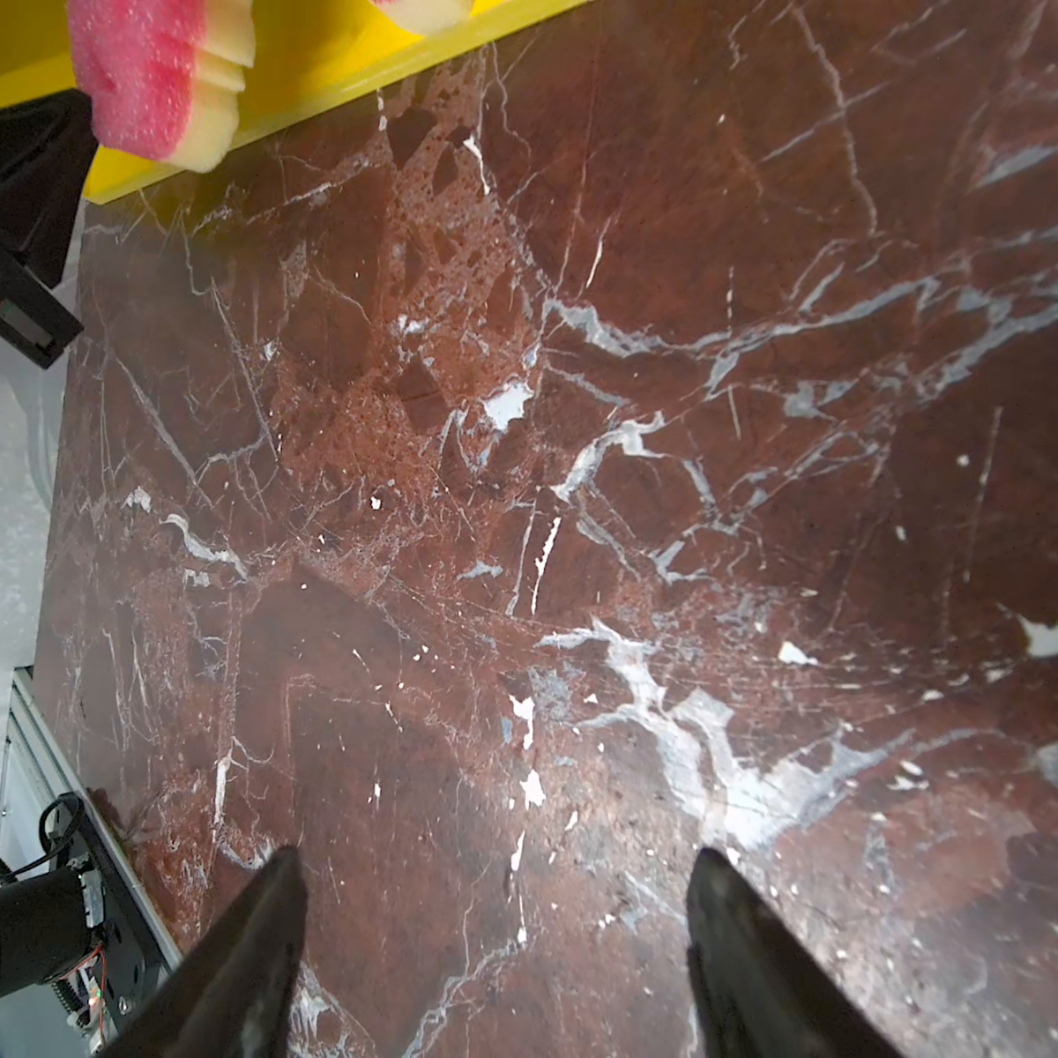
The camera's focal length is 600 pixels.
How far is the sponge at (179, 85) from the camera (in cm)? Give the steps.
Real span ≈ 7.0 cm
Endpoints: (78, 85), (243, 85)
Span in the image = 243 - 78 = 165 px
Depth = focal length · real span / span in the image = 600 · 7.0 / 165 = 25.5 cm
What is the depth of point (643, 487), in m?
0.180
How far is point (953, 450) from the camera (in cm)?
13.2
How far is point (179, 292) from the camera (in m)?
0.404
